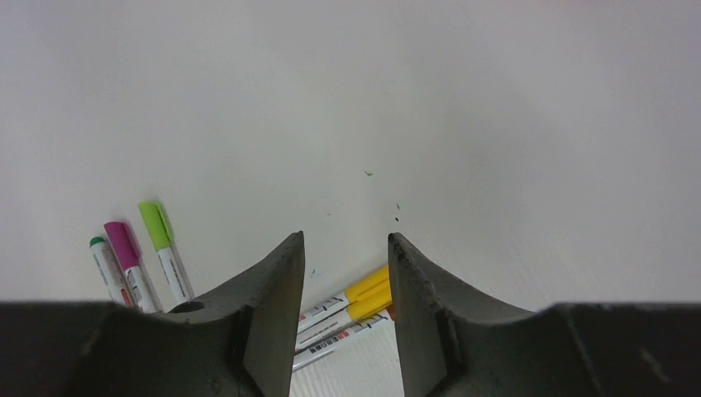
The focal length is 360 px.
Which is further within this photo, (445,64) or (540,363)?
(445,64)

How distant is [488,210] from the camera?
0.266 m

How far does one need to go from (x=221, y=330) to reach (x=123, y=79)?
337 mm

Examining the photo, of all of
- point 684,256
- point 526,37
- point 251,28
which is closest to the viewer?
point 684,256

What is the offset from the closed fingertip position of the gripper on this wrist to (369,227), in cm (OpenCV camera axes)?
(1.7, 0.4, 12.1)

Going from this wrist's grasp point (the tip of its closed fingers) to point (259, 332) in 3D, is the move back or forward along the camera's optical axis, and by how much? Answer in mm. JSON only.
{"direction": "back", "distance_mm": 78}

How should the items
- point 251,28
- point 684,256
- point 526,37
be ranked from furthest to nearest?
point 251,28
point 526,37
point 684,256

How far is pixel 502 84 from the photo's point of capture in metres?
0.283

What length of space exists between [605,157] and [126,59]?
404 millimetres

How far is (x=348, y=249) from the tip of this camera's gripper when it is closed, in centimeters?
12.2

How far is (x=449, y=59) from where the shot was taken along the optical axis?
0.290m

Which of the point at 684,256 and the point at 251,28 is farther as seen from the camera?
the point at 251,28

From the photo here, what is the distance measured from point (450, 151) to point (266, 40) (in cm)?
18.2

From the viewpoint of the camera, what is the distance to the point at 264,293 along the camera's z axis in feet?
0.276

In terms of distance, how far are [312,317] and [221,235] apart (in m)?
0.094

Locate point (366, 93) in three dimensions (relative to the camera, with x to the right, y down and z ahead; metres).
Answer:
(0.015, -0.087, 0.290)

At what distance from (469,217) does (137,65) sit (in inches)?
12.18

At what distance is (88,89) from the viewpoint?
0.311 metres

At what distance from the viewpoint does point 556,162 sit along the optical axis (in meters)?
0.269

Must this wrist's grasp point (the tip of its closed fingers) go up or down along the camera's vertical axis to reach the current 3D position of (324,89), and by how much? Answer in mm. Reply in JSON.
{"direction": "up", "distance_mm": 107}

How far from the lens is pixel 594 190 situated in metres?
0.263

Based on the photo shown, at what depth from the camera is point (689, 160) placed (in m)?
0.261

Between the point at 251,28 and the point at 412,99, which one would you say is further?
the point at 251,28

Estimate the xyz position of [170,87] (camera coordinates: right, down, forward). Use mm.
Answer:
(-153, -97, 305)

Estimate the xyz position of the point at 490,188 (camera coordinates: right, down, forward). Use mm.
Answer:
(107, -8, 269)

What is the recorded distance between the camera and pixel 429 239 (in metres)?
0.266

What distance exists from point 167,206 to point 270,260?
0.711 feet
